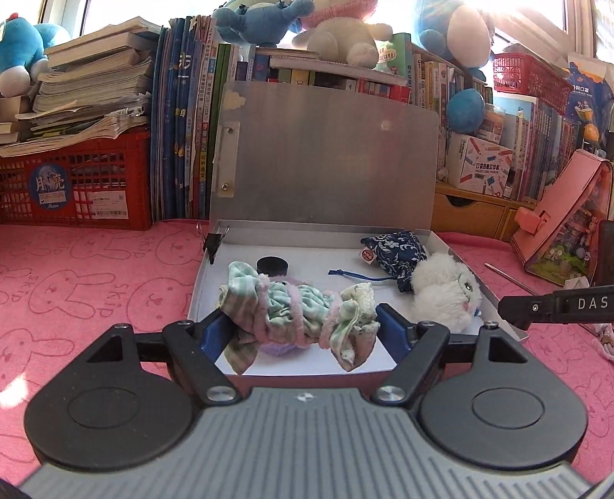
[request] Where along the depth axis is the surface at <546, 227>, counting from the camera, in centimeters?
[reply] About 36.2 cm.
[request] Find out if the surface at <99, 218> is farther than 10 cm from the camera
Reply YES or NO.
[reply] YES.
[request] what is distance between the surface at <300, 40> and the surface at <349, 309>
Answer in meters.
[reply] About 0.454 m.
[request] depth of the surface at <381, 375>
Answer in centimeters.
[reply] About 16.9 cm.
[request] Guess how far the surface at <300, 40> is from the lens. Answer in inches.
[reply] About 15.5 in.
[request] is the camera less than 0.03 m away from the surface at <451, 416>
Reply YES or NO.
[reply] NO.
